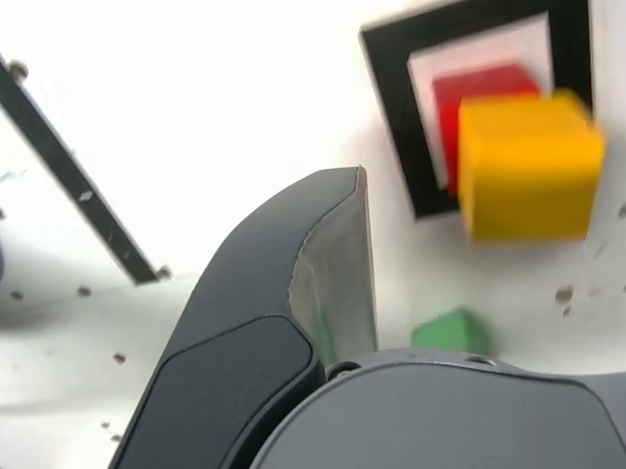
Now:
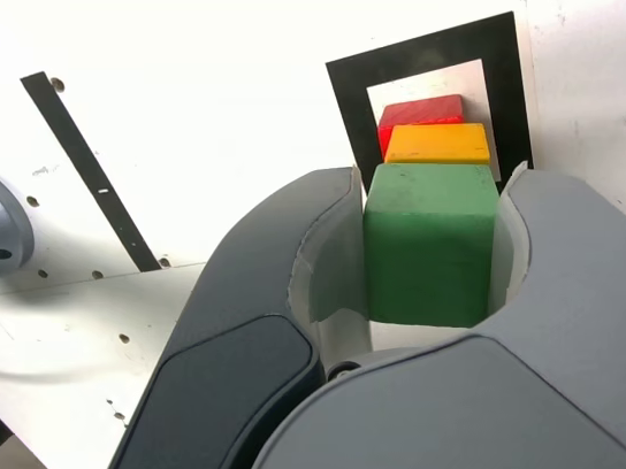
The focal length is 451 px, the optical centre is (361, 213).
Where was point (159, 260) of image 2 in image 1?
[156, 272]
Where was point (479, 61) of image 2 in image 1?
[545, 15]
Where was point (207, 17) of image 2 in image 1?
out of view
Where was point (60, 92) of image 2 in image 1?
[24, 79]
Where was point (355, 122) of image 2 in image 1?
[394, 96]
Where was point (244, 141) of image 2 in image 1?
[258, 128]
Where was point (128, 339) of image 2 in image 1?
[124, 360]
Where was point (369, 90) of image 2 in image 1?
[412, 56]
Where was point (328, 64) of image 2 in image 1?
[365, 33]
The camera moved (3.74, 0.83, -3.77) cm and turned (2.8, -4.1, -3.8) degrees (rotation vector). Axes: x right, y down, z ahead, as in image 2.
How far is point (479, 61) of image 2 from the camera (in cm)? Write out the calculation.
Same point in image 1: (545, 15)
Lens distortion: small
With the camera's turn undone = (545, 15) rotated by (-2.8, 4.1, 3.8) degrees = (592, 48)
Disparity in x = 592 − 479 = 113 px
Pixels from centre = 592 − 361 = 231 px
Depth = (focal length × move right − pixels from centre × move ahead) / disparity = (451 × 3.74 − 231 × (-3.77)) / 113 = (1686.74 − (-870.87)) / 113 = 2557.61 / 113 = 22.6 cm
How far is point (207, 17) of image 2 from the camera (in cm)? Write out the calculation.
Same point in image 1: out of view, so can't triangulate
Depth ≈ 23.9 cm
